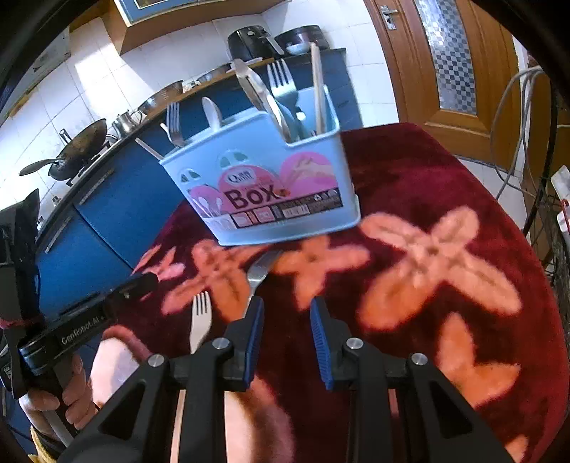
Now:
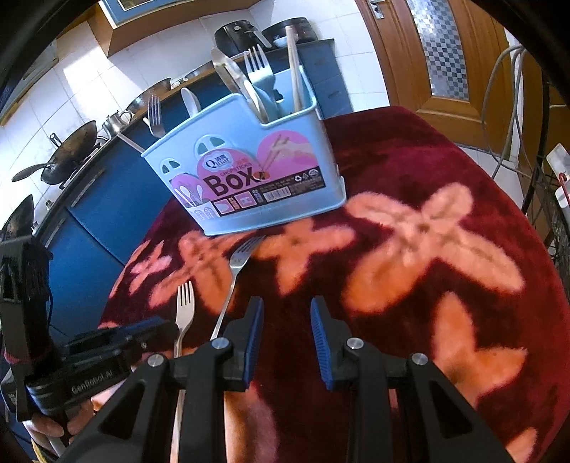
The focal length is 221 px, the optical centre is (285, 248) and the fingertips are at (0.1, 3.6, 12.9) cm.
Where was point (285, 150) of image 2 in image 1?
[308, 170]
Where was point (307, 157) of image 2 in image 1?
[328, 178]
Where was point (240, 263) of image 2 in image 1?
[258, 277]
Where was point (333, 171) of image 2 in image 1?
[350, 191]
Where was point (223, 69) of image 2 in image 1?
[247, 82]
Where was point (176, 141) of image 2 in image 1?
[198, 153]
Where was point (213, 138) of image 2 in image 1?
[237, 153]
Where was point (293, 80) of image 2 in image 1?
[316, 99]
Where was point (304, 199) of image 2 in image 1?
[321, 217]
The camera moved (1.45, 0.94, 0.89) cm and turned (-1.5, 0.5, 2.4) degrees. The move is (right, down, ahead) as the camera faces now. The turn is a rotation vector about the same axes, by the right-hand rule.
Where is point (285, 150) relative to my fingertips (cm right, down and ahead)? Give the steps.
In image 1: (308, 170)
Lens distortion: small
Corrected for the turn = (308, 170) rotated by (1.5, -0.5, -2.4) degrees = (303, 163)
Shift in x = 303 - 285 = 18 px
Pixels from centre = 303 - 285 = 18 px
Depth = (focal length * move right - pixels from centre * move ahead) / shift = (221 * 1.45 - 18 * 0.89) / 18 = (320.45 - 16.02) / 18 = 304.43 / 18 = 16.9 cm
Right of the camera ~ 0.0 cm
Down from the camera ~ -8.1 cm
From the fingertips = (right, down, depth) - fingertips = (0.0, -8.1, 16.9) - (0.1, 3.6, 12.9) = (-0.1, -11.7, 4.0) cm
Between the fingers? no
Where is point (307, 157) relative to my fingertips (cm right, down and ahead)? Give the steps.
In image 1: (328, 178)
Lens distortion: small
Corrected for the turn = (328, 178) rotated by (1.5, -0.5, -2.4) degrees = (323, 170)
Shift in x = 323 - 307 = 16 px
Pixels from centre = 323 - 285 = 38 px
Depth = (focal length * move right - pixels from centre * move ahead) / shift = (221 * 1.45 - 38 * 0.89) / 16 = (320.45 - 33.82) / 16 = 286.63 / 16 = 17.9 cm
Right of the camera ~ 1.9 cm
Down from the camera ~ -7.9 cm
From the fingertips = (right, down, depth) - fingertips = (1.9, -7.9, 17.9) - (0.1, 3.6, 12.9) = (1.8, -11.5, 5.0) cm
Between the fingers? no
